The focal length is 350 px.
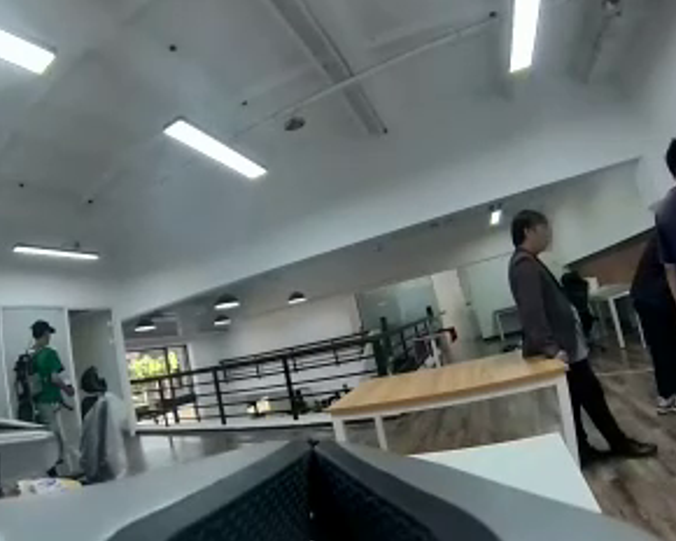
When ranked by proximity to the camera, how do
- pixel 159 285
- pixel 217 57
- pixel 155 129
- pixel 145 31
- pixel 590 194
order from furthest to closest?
1. pixel 159 285
2. pixel 590 194
3. pixel 155 129
4. pixel 217 57
5. pixel 145 31

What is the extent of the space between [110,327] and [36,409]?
168.6 centimetres

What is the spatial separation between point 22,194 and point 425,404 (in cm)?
476.6

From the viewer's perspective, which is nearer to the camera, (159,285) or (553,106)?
(553,106)

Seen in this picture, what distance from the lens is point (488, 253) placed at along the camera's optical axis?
4.559 m

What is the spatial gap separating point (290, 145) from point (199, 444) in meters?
3.719

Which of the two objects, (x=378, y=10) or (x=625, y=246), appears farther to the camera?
(x=625, y=246)

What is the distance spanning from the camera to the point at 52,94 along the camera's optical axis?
2.178 metres

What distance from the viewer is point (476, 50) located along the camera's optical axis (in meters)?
2.694

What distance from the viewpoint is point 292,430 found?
389.6cm

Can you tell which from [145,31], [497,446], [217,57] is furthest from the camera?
[217,57]

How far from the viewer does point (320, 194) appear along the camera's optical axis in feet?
12.953

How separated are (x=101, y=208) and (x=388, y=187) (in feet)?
12.502

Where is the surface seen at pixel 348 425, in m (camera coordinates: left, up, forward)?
(-0.121, -1.700, 3.646)

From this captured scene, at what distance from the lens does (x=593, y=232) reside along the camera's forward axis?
411.8 cm

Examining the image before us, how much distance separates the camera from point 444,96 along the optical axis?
3.320 metres

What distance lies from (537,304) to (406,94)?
98.46 inches

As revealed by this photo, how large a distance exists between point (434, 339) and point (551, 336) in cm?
322.8

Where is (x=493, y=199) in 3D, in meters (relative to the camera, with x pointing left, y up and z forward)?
(-1.514, 0.696, 3.250)

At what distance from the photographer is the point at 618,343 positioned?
148.98 inches

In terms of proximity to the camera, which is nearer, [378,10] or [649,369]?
[378,10]

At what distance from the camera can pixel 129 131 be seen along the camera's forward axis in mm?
2956

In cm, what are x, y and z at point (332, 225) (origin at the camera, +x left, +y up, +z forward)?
(6.3, 50.7, 387.3)
